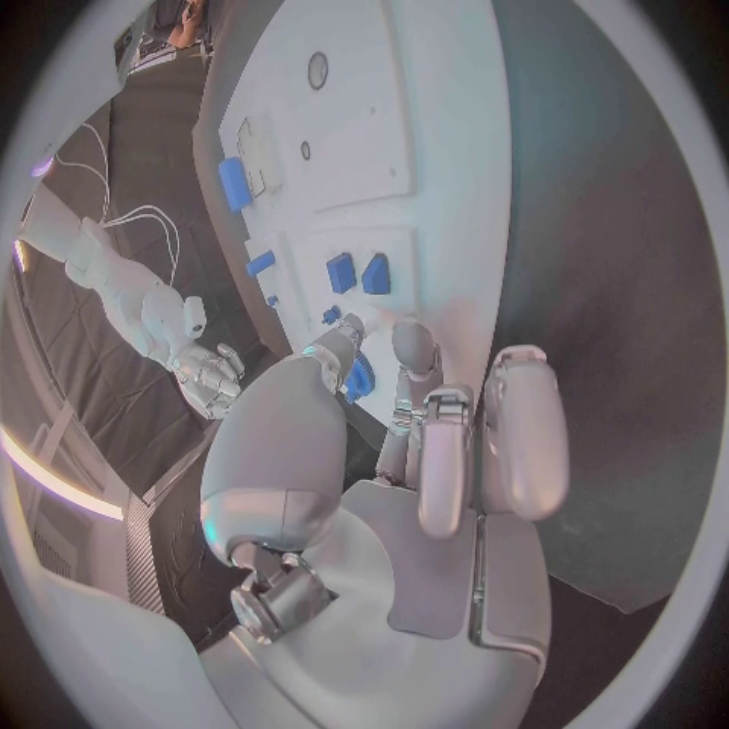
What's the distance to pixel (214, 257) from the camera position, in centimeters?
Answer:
88.6 cm
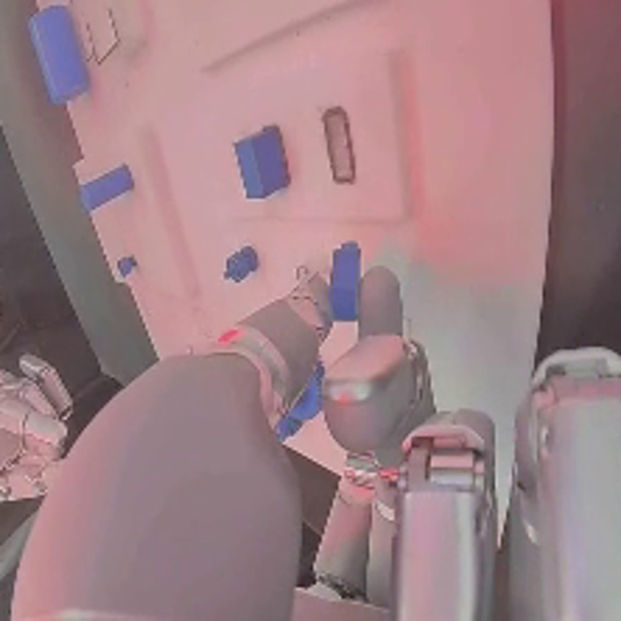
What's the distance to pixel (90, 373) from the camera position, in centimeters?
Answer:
122.6 cm
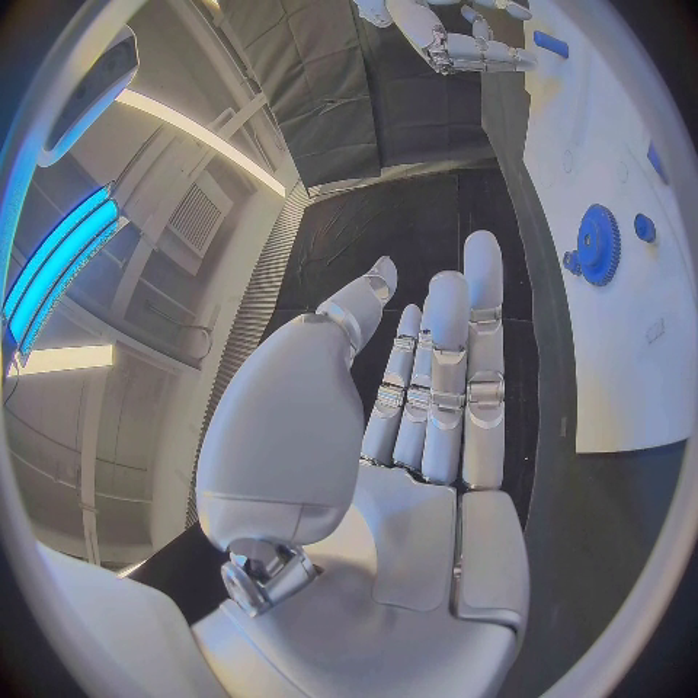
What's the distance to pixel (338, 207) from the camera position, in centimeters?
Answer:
122.1 cm
